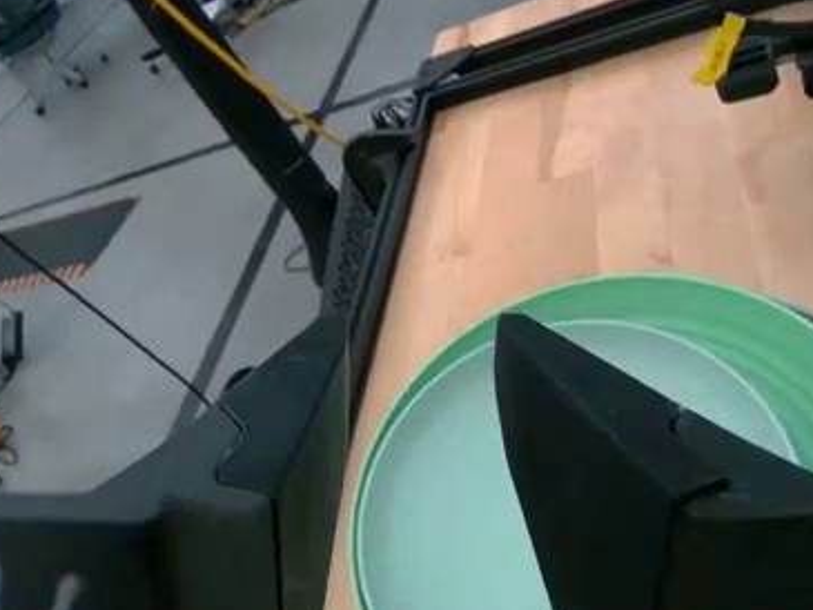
TCP lateral offset to the teal plate @ (x=444, y=564) (centimetres; use signs: + is right): 2.7
the teal plate @ (x=444, y=564) approach depth from the jaw tips (centimetres): 16.7
Vertical direction from the tool axis to the teal plate @ (x=444, y=564) in wrist view: down
